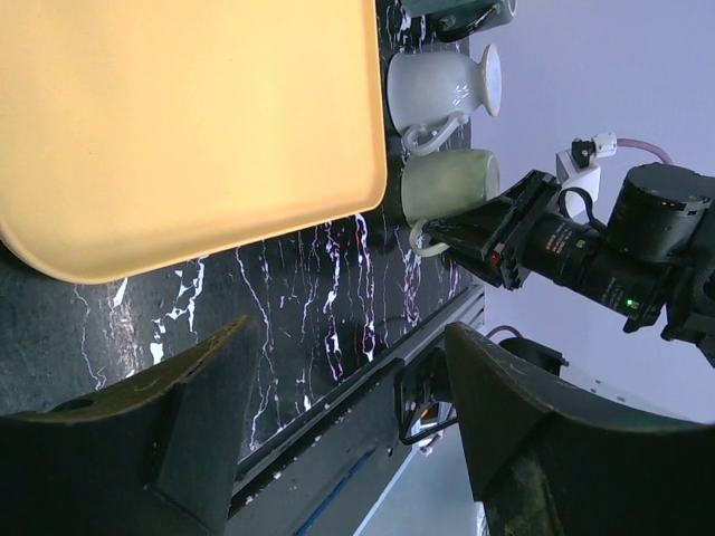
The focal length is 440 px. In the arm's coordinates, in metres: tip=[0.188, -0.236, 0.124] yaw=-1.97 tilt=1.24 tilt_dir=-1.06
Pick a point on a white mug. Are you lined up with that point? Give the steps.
White mug: at (436, 84)
Going straight down, the gripper lands at: (138, 306)
Offset right in the image ≈ 0.272 m
Offset up in the image ≈ 0.195 m
Image right, in the arm's axes = (cos(yaw), sin(yaw)) = (cos(-1.97), sin(-1.97)) = (-0.389, -0.921)
Image up, in the arm's axes = (-sin(yaw), cos(yaw)) = (0.921, -0.389)
Move = offset right × image right + offset up × image up = 0.272 × (-0.389, -0.921) + 0.195 × (0.921, -0.389) = (0.074, -0.326) m
Target = tip + move = (0.188, -0.236) + (0.074, -0.326) = (0.262, -0.562) m
Distance to move = √(0.074² + (-0.326)²) = 0.334 m
Lined up (within 0.02 m)? 0.334 ≥ 0.02, so no
